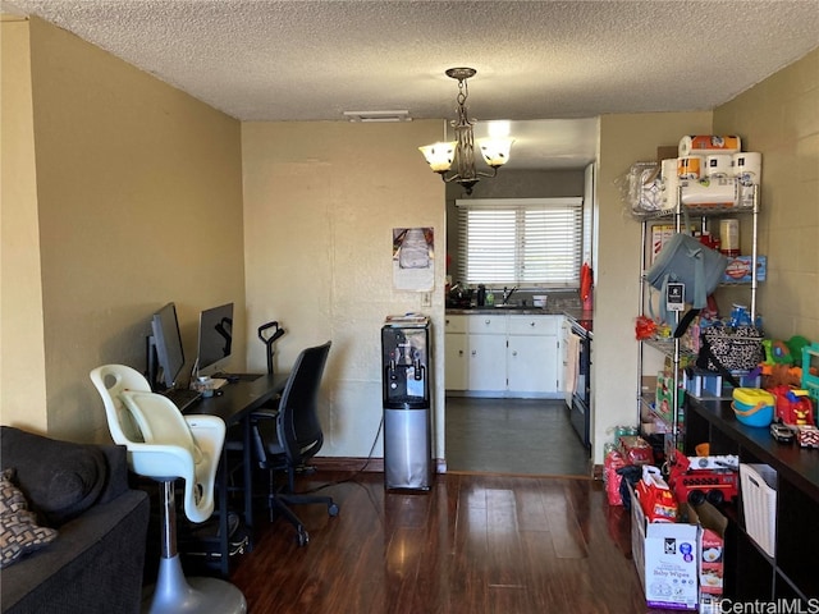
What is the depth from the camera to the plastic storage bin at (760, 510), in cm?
226.6
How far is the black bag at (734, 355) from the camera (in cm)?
284.8
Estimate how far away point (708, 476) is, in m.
2.596
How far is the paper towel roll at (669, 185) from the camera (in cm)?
320.7
